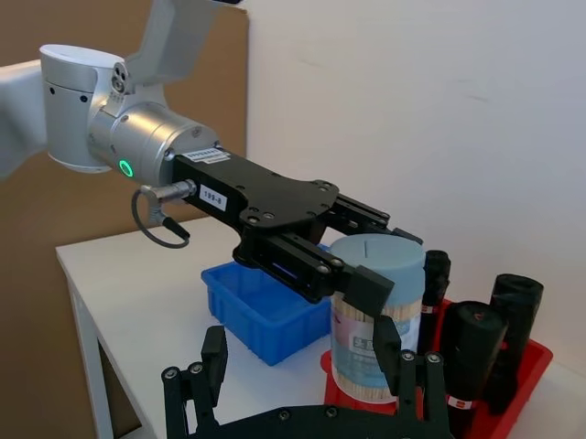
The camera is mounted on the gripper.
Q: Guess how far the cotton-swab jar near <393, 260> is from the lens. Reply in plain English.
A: I'd estimate 173 millimeters.
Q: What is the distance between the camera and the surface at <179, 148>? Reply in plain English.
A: 221 millimeters or so.
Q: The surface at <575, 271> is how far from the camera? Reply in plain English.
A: It's 474 millimeters away.
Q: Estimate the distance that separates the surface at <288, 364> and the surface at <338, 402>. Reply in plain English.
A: 100 millimeters
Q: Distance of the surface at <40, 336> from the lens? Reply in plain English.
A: Approximately 788 millimeters.
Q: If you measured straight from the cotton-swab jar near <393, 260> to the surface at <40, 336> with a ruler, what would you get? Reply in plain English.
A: Best guess: 893 millimeters.
